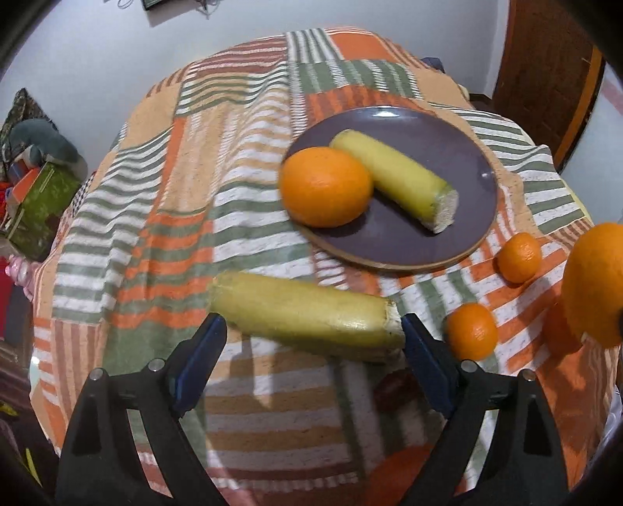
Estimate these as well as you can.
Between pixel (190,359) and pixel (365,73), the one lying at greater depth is pixel (365,73).
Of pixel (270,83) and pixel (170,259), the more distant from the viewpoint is pixel (270,83).
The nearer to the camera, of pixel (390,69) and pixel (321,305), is pixel (321,305).
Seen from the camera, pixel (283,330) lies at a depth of 11.8 centimetres.
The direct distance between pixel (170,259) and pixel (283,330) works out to 12.9 centimetres.
